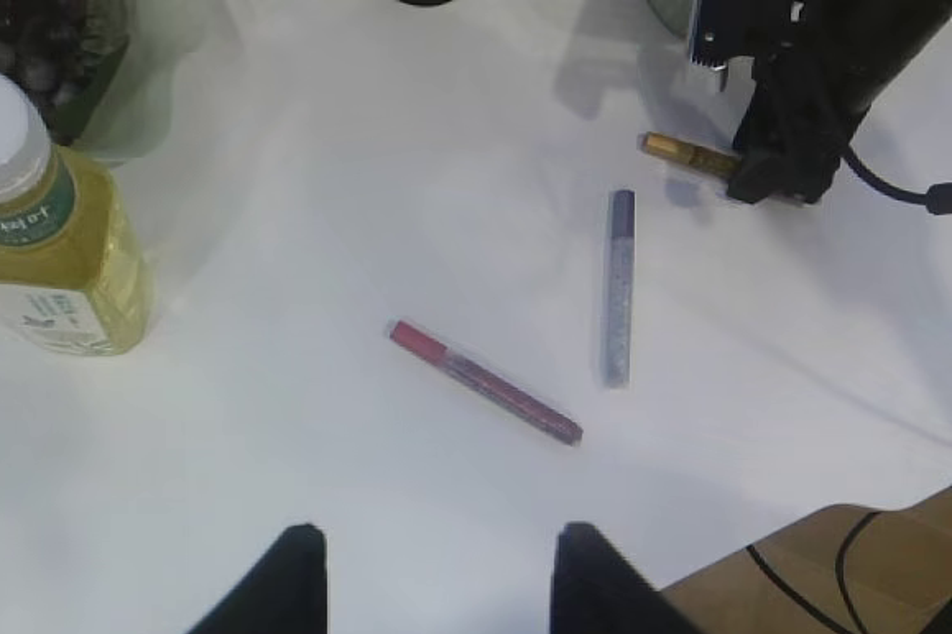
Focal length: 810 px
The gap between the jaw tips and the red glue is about 360 mm.
